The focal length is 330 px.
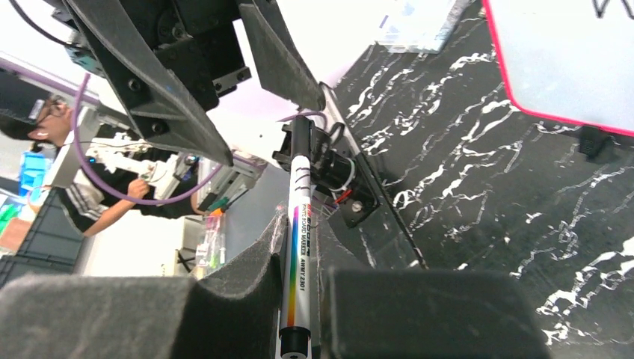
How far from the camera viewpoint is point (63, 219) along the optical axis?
7.052 feet

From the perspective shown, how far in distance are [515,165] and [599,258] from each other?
12.4 cm

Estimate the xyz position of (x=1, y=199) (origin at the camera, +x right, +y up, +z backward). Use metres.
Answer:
(-2.250, -0.116, -2.281)

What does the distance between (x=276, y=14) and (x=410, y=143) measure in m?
0.346

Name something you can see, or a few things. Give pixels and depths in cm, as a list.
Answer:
- marker [299, 225]: 12.5 cm

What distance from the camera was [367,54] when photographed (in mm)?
689

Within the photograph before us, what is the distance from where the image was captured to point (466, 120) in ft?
1.448

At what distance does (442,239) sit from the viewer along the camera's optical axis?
40.6 cm

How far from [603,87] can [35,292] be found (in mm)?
377

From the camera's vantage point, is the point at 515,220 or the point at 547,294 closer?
the point at 547,294

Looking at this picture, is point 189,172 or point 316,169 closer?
point 316,169

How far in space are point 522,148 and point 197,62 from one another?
356mm

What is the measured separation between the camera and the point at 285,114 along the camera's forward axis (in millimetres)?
819

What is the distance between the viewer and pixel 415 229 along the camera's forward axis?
44.1 centimetres

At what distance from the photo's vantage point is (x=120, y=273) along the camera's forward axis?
7.178ft

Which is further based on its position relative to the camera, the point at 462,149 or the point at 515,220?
the point at 462,149

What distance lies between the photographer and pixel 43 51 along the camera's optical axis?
1.930 ft

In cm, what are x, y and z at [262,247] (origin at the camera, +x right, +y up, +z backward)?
(-1.7, -2.0, -9.9)
